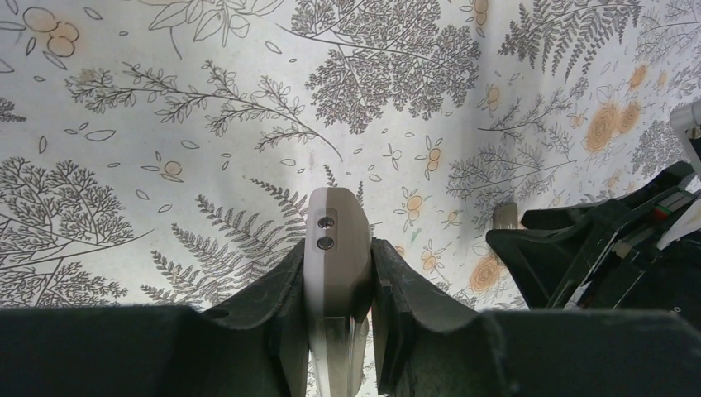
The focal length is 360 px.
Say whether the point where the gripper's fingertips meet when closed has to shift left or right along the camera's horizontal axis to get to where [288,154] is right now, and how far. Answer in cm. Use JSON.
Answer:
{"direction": "left", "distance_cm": 3.3}

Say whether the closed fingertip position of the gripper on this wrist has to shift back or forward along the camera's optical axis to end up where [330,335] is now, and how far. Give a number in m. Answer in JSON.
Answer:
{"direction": "back", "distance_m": 0.045}

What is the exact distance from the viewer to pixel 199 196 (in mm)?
184

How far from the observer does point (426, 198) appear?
25.8cm

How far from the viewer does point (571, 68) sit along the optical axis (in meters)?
0.277

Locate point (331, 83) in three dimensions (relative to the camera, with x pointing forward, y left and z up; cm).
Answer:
(19.4, 1.1, 6.5)

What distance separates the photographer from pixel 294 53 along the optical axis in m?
0.179

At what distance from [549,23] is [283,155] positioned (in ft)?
0.690

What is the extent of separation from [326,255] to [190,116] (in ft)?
0.359

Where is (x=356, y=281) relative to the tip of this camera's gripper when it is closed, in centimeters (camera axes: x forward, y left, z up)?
(-4.6, -0.3, -0.4)

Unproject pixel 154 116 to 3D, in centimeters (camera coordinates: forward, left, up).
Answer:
(16.1, 9.0, 3.9)

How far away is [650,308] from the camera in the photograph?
0.632ft

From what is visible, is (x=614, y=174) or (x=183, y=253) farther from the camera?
(x=614, y=174)

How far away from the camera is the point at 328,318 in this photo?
0.101m

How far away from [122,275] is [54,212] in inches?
1.70

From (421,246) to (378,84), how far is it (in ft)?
0.421

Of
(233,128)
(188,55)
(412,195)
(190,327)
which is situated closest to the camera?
(190,327)

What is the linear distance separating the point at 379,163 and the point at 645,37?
0.277 meters

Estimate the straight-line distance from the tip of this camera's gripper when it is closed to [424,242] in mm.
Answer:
138

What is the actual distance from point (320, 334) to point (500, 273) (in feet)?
0.923

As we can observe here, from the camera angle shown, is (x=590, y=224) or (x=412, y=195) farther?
(x=412, y=195)

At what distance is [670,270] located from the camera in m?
0.189

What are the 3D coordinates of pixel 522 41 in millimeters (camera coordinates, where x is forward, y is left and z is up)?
(244, -118, 111)

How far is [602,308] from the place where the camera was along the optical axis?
0.206m

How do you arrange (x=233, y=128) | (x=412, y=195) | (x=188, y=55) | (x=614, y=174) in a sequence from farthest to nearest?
(x=614, y=174)
(x=412, y=195)
(x=233, y=128)
(x=188, y=55)

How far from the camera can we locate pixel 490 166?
277 millimetres

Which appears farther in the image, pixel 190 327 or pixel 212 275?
pixel 212 275
